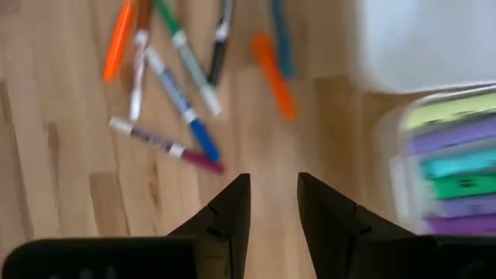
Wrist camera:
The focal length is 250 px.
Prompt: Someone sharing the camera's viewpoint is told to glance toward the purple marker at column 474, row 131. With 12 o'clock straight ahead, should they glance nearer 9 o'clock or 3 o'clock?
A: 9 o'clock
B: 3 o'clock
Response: B

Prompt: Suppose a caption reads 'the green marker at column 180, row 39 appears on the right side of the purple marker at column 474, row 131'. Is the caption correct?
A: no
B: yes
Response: A

